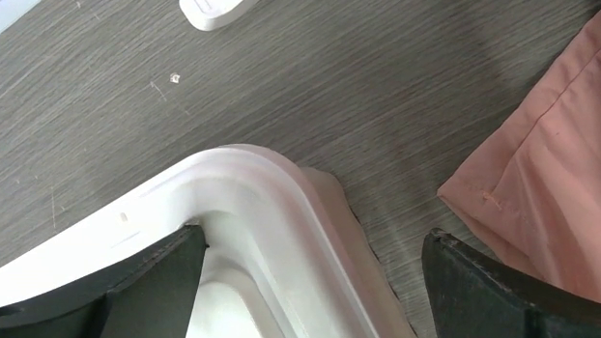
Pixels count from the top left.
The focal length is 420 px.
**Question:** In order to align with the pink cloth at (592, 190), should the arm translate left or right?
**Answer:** Right for the pink cloth at (592, 190).

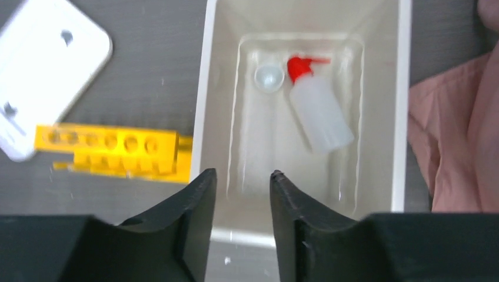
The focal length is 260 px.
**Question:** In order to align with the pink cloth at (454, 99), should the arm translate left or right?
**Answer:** Right for the pink cloth at (454, 99).

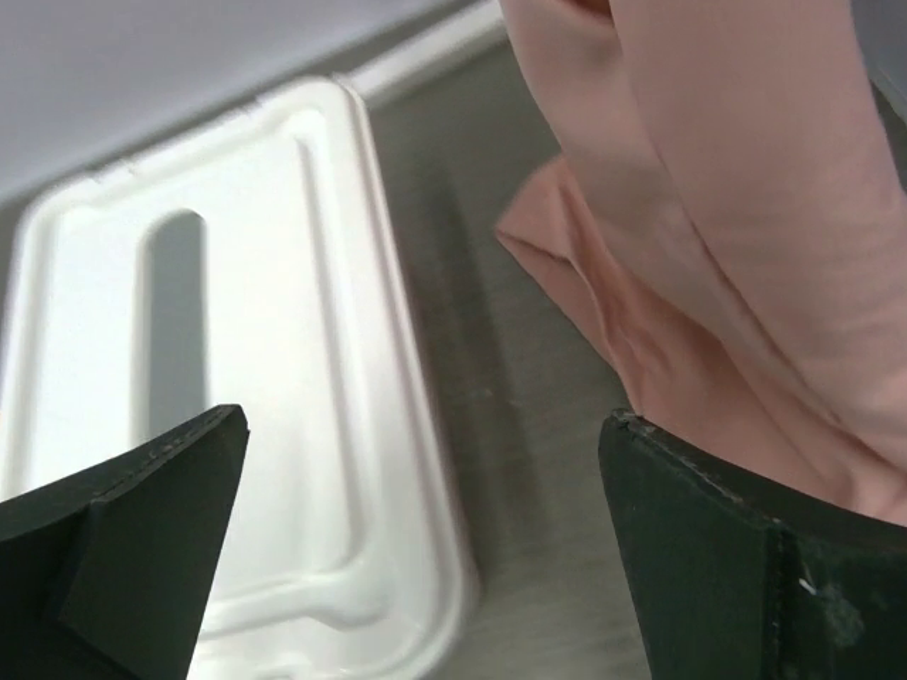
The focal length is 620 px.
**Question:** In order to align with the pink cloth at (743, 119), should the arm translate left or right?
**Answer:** Right for the pink cloth at (743, 119).

